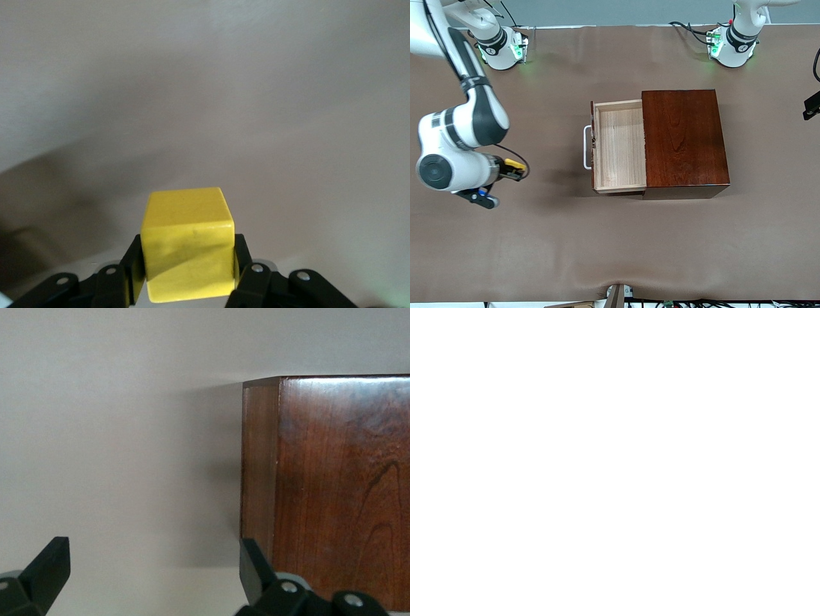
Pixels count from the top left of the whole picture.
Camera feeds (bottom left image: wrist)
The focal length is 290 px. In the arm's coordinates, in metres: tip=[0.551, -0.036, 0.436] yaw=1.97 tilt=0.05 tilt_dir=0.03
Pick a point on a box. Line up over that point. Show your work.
Box: at (335, 485)
Where the gripper would land: (171, 445)
Error right in the picture ≈ 0.228 m
Error up in the picture ≈ -0.030 m
Picture right, in the arm's axes = (cos(yaw), sin(yaw)) = (cos(1.97), sin(1.97)) = (-0.389, 0.921)
Picture up, in the arm's axes = (-sin(yaw), cos(yaw)) = (-0.921, -0.389)
Move = error right * picture right + error up * picture up = 0.228 * (-0.389, 0.921) + (-0.030) * (-0.921, -0.389) = (-0.061, 0.222) m
Target = tip + move = (0.551, -0.036) + (-0.061, 0.222) = (0.490, 0.186) m
Length of the move = sqrt((-0.061)^2 + 0.222^2) = 0.230 m
Lined up before moving (within 0.02 m)? 0.230 >= 0.02, so no
